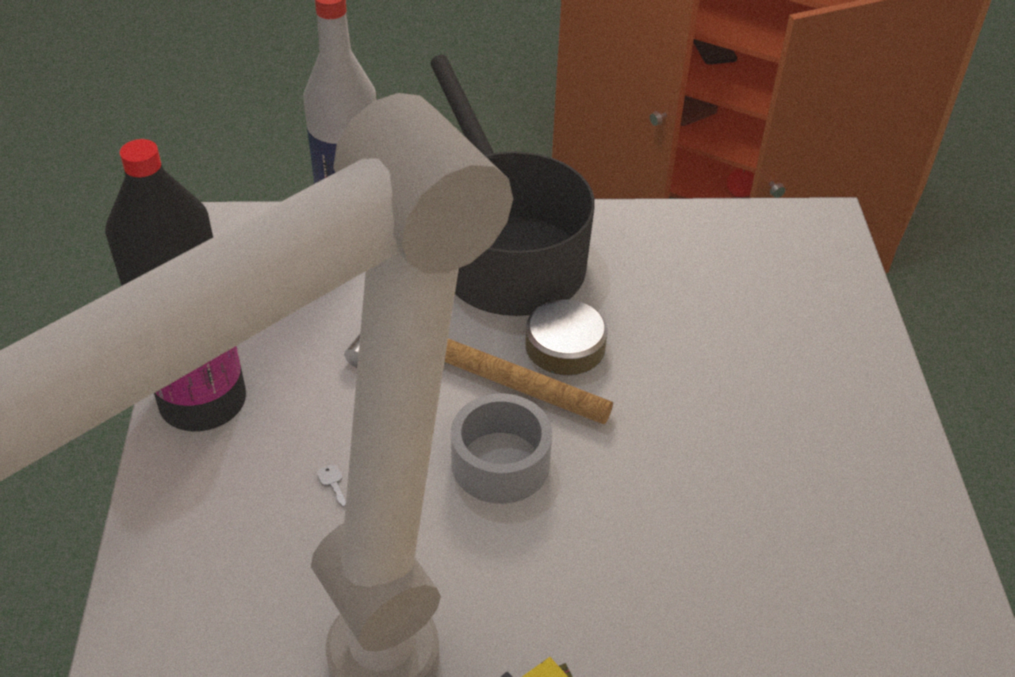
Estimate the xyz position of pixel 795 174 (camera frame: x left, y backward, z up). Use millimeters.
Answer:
(-513, -2085, 293)

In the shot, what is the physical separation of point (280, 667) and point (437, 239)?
505 mm

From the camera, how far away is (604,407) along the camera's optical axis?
1156mm

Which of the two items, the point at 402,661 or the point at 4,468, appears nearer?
the point at 4,468

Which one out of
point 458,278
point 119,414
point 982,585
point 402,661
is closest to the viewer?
point 402,661

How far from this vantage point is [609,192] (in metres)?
2.494

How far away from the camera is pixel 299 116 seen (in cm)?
274.7

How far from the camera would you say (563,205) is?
134.5 centimetres

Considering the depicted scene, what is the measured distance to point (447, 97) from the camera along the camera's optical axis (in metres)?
1.374

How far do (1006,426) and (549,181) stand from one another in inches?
48.19

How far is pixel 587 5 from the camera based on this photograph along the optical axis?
2.287 metres

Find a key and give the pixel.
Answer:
[332, 480]

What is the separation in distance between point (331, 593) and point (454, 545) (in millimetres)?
205

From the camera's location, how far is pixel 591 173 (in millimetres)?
2525

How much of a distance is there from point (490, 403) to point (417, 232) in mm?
521

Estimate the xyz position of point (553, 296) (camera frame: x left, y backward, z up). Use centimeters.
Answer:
(-5.0, -127.0, 4.6)

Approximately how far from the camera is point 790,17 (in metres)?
1.837

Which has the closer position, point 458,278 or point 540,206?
point 458,278
